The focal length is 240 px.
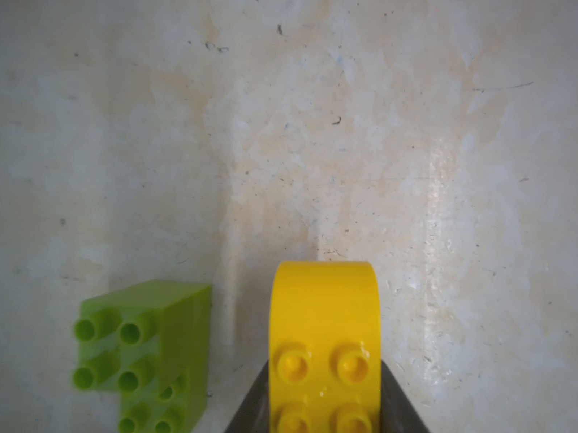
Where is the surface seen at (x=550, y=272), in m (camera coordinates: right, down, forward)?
(0.131, 0.026, 0.105)

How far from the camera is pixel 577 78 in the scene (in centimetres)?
10.5

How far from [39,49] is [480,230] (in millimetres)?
233

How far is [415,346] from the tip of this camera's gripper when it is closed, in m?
0.057

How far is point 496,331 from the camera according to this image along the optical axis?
0.107m

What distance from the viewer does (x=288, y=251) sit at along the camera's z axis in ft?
0.401

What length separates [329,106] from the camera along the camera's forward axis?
12.1 cm

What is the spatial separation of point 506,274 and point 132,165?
0.638 ft

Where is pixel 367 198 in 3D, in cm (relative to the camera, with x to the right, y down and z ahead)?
(4.0, -0.8, 11.7)

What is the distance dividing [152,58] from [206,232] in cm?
8.4

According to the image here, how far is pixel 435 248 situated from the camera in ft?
0.369

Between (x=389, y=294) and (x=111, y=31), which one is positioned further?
(x=111, y=31)

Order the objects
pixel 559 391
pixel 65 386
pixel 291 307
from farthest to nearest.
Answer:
1. pixel 65 386
2. pixel 559 391
3. pixel 291 307

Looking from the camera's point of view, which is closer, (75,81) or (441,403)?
(441,403)

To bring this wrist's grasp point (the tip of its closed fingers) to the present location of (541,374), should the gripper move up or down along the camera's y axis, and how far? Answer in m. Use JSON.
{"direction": "down", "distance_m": 0.020}

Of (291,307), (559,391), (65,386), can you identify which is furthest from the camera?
(65,386)

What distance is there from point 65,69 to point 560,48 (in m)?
0.243

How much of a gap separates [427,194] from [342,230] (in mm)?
45

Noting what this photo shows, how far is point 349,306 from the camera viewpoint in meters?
0.063

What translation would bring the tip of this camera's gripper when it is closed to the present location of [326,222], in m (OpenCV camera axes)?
(0.008, -0.052, 0.028)

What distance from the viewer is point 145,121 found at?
0.133 m

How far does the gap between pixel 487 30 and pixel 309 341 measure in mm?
155

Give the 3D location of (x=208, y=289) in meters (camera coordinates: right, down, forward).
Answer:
(-0.038, 0.034, 0.124)

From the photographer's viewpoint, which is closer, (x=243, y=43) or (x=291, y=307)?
(x=291, y=307)

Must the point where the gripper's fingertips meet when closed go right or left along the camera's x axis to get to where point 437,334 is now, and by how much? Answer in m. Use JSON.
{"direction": "right", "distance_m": 0.063}

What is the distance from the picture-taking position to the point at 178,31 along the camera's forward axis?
131 millimetres

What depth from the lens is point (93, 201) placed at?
136 mm
